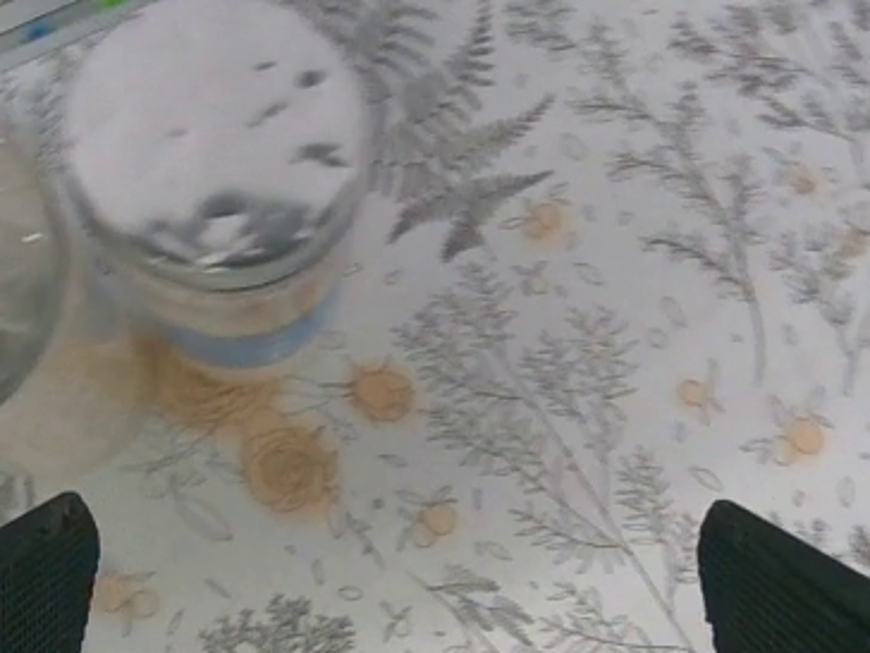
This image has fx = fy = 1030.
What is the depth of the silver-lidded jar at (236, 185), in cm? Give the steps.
True span: about 5.5 cm
Edge pixels: (63, 136), (352, 218)
Span in pixels = sqrt((352 - 63)^2 + (218 - 136)^2) = 300 px
Distance from the camera = focal length * true span / span in pixels = 1030 * 5.5 / 300 = 18.9 cm
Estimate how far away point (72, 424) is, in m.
0.289
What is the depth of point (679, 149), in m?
0.362
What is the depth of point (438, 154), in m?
0.352
